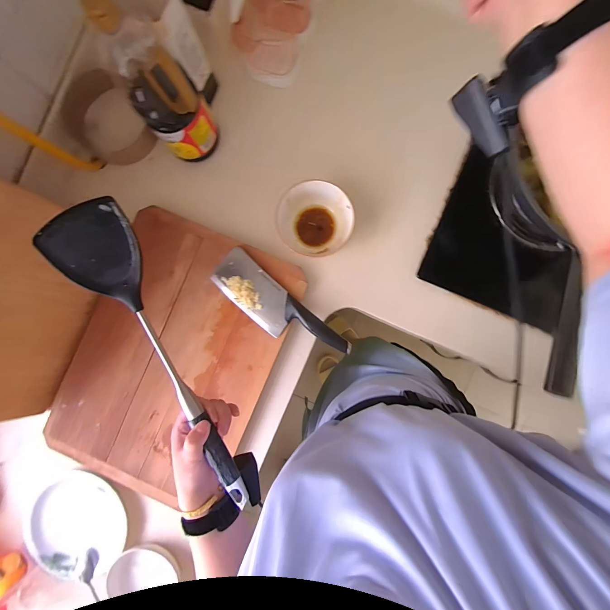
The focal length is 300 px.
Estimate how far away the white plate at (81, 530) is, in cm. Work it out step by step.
Edge pixels: (75, 469), (75, 580)
True size ≈ 20.4 cm
Apparent size = 580 − 469 = 111 px
Depth = focal length × true size / apparent size = 300 × 20.4 / 111 = 55.1 cm
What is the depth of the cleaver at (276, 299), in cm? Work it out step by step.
Edge pixels: (230, 251), (347, 353)
True size ≈ 27.1 cm
Apparent size = √((347 − 230)² + (353 − 251)²) = 155 px
Depth = focal length × true size / apparent size = 300 × 27.1 / 155 = 52.5 cm
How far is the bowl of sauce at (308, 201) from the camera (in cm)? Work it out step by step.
Edge pixels: (275, 218), (355, 218)
True size ≈ 14.1 cm
Apparent size = 355 − 275 = 80 px
Depth = focal length × true size / apparent size = 300 × 14.1 / 80 = 52.9 cm
